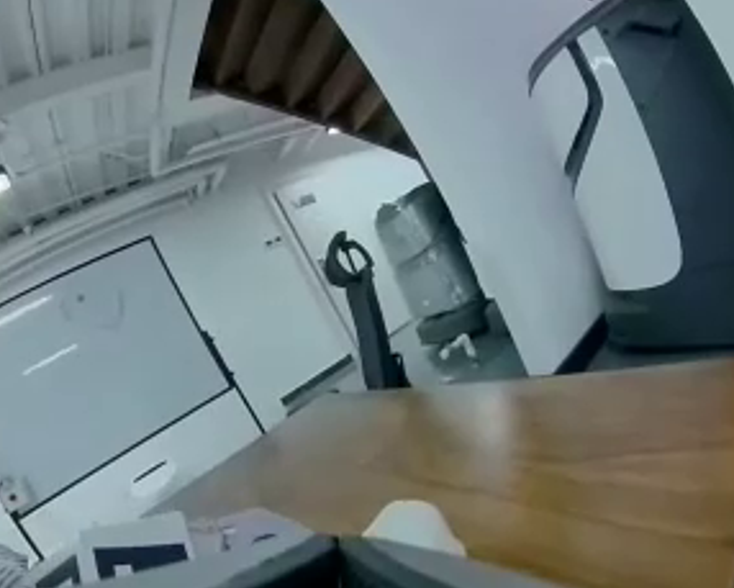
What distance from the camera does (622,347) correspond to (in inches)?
50.92

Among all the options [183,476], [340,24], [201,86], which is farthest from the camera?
[183,476]

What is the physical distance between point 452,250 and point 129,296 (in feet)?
6.45

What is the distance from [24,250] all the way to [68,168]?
763mm

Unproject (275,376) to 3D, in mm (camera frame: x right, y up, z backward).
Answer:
(-883, -791, -3621)

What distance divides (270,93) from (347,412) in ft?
8.90

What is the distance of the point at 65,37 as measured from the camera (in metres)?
1.61

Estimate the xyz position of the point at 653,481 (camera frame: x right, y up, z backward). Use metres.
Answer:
(0.222, -0.136, -0.241)

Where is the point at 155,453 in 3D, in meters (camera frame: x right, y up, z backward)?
(-1.712, -1.263, -2.694)

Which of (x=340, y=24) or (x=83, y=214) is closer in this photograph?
(x=340, y=24)

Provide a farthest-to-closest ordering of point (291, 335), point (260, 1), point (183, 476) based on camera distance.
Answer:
point (291, 335) → point (183, 476) → point (260, 1)

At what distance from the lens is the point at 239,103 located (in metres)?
2.93

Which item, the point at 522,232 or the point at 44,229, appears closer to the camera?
the point at 522,232

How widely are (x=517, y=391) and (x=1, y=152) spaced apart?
126.18 inches

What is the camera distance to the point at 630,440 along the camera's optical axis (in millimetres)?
301

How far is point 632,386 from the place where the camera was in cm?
37.7

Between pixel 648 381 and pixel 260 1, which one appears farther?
pixel 260 1

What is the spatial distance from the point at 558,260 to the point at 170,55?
2314mm

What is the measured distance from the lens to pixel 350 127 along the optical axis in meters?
3.10

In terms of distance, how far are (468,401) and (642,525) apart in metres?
0.36

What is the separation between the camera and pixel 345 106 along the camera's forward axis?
3050 mm

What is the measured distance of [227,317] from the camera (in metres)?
3.51

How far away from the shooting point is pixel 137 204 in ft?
10.08
